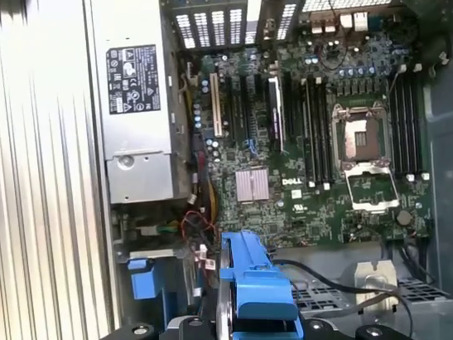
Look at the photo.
[request] Do you know how wide the motherboard is (mm)?
[reply] 306
[request] What's the depth to the motherboard (mm)?
[reply] 454
